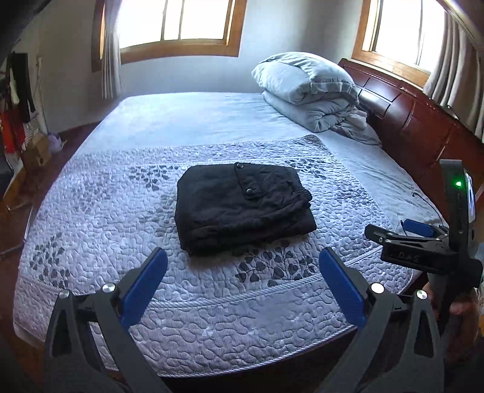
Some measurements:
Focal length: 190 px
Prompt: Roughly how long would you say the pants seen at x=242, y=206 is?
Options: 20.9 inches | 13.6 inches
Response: 13.6 inches

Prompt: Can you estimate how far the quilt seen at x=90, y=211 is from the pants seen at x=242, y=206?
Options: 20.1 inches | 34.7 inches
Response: 20.1 inches

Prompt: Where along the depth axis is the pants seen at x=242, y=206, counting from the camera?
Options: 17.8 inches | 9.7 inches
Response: 17.8 inches

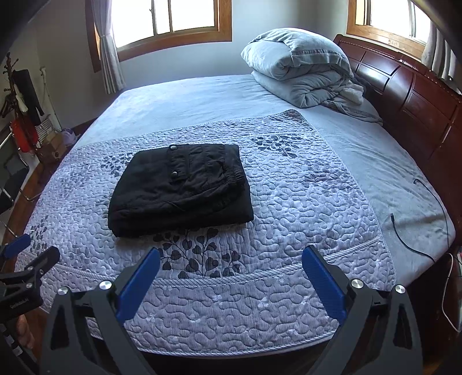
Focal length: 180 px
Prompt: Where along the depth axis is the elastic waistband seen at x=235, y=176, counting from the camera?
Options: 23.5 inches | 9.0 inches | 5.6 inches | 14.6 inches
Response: 14.6 inches

